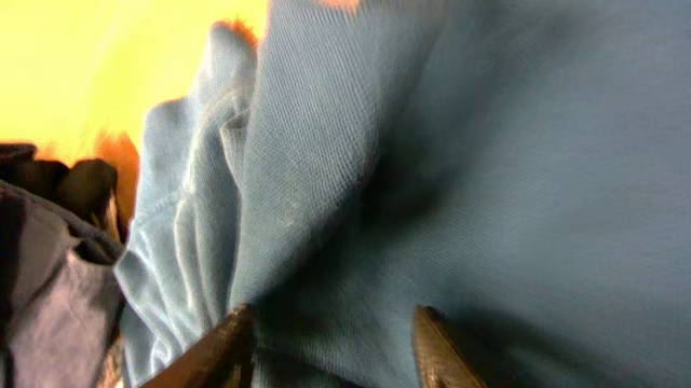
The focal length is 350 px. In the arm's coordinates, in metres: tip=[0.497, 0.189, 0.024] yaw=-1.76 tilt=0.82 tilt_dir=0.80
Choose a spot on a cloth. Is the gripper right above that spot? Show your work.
Cloth: pixel (433, 160)
Where the gripper would land: (386, 303)
Offset right in the picture ~ 0.014 m
Offset up in the picture ~ 0.044 m
Picture right, in the arm's axes = (cos(yaw), sin(yaw)) = (cos(-1.76), sin(-1.76)) = (-0.188, -0.982)
Picture up, in the arm's axes = (-sin(yaw), cos(yaw)) = (0.982, -0.188)
Move = offset right * picture right + offset up * picture up = 0.014 * (-0.188, -0.982) + 0.044 * (0.982, -0.188) = (0.041, -0.022) m
Goal = tip + move = (0.497, 0.189) + (0.041, -0.022) = (0.538, 0.167) m
Length of the move = sqrt(0.041**2 + (-0.022)**2) = 0.047 m
Lined up (within 0.02 m)? 0.047 >= 0.02, so no
